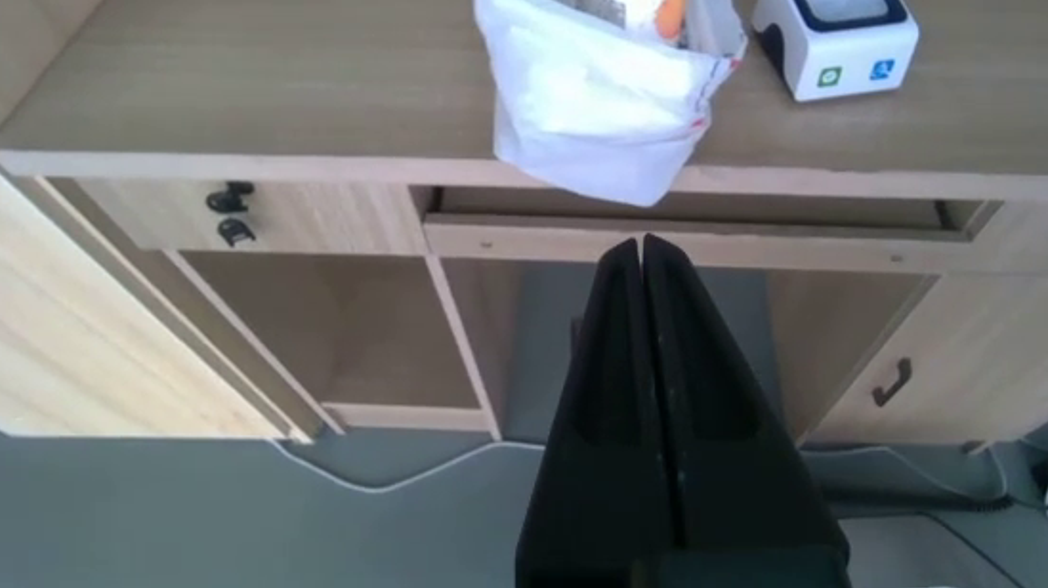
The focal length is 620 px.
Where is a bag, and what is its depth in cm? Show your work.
Location: (602, 113)
Endpoints: (493, 68), (732, 68)
Span in the image = 732 - 493 = 239 px
Real span: about 16.1 cm
Depth = focal length * real span / span in the image = 620 * 16.1 / 239 = 41.8 cm
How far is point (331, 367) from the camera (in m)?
1.039
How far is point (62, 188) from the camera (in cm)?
56.3
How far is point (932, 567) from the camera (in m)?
0.963
